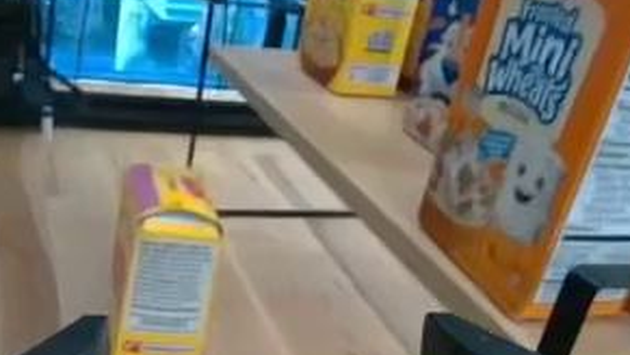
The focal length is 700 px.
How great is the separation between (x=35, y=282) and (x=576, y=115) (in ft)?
1.189

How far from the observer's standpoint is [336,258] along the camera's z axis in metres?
0.584

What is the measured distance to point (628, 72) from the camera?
0.209 meters

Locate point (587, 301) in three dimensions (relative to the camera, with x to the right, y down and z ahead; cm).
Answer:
(7.3, 3.4, 20.3)

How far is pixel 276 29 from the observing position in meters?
2.774

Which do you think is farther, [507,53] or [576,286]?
[507,53]

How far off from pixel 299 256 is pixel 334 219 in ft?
0.305

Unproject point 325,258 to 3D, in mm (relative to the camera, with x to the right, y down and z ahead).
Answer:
(7, 67, 579)

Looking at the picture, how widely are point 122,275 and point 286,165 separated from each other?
44.6 cm

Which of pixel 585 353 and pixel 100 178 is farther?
pixel 100 178

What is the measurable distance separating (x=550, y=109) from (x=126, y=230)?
19.3cm

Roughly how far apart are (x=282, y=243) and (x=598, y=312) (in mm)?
358

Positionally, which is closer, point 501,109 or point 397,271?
point 501,109

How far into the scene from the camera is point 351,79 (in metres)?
0.468

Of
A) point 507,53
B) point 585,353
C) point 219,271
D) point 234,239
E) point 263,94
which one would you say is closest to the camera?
point 585,353

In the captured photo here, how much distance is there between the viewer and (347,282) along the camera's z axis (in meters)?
0.548

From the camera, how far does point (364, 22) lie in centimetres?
45.4

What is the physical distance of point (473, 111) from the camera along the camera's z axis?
10.50 inches

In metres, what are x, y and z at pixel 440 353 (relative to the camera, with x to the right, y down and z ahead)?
(0.017, 0.025, 0.101)

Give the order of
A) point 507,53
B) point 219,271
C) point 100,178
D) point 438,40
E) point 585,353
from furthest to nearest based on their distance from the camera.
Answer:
point 100,178
point 219,271
point 438,40
point 507,53
point 585,353

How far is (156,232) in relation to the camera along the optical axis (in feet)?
0.990

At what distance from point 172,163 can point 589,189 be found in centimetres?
53.2

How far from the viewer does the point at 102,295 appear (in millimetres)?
456
